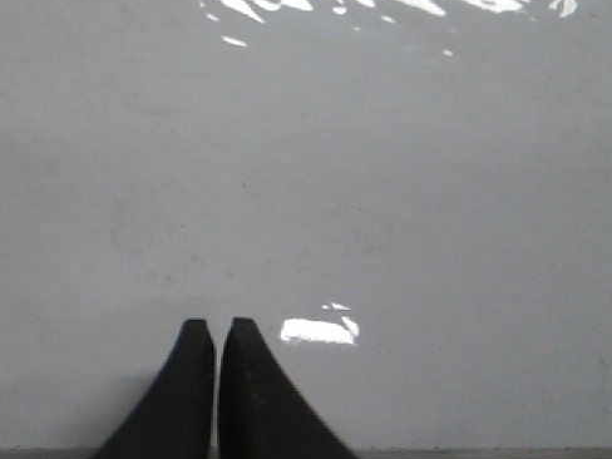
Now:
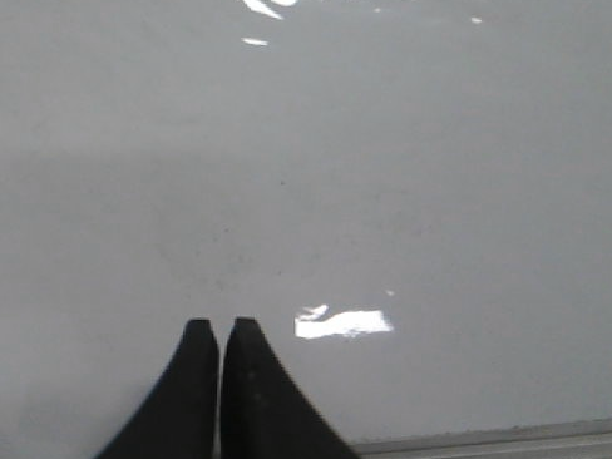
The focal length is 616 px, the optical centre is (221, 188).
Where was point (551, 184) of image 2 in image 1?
[498, 219]
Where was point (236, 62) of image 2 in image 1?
[213, 59]
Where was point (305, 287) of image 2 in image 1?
[254, 291]
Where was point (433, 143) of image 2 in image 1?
[394, 165]
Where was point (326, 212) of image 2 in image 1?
[284, 220]
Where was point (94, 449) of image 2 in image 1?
[19, 434]
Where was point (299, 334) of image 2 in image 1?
hidden
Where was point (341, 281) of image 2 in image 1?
[290, 289]
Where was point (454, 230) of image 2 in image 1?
[403, 251]
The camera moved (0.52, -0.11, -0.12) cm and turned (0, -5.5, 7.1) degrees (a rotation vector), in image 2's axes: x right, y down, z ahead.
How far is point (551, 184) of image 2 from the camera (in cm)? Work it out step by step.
In image 1: (498, 219)
Lens distortion: small
Corrected for the turn = (498, 219) rotated by (0, 5.5, -7.1) degrees = (574, 181)
Disparity in x = 574 − 551 = 23 px
Pixels from centre = 574 − 221 = 353 px
Depth = (focal length × move right − pixels from centre × move ahead) / disparity = (616 × 0.52 − 353 × (-0.12)) / 23 = (320.32 − (-42.36)) / 23 = 362.68 / 23 = 15.8 cm
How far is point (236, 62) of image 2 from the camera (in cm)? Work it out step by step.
In image 1: (213, 59)
Lens distortion: small
Corrected for the turn = (213, 59) rotated by (0, 5.5, -7.1) degrees = (256, 57)
Disparity in x = 256 − 236 = 20 px
Pixels from centre = 256 − 221 = 35 px
Depth = (focal length × move right − pixels from centre × move ahead) / disparity = (616 × 0.52 − 35 × (-0.12)) / 20 = (320.32 − (-4.2)) / 20 = 324.52 / 20 = 16.2 cm
